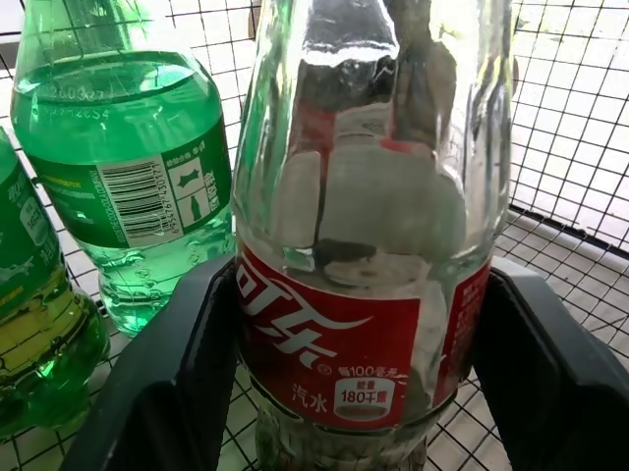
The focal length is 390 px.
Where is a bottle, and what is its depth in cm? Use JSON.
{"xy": [116, 115], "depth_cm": 10.5}
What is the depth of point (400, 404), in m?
0.07
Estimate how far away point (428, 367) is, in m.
0.07
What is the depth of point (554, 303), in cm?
6.8
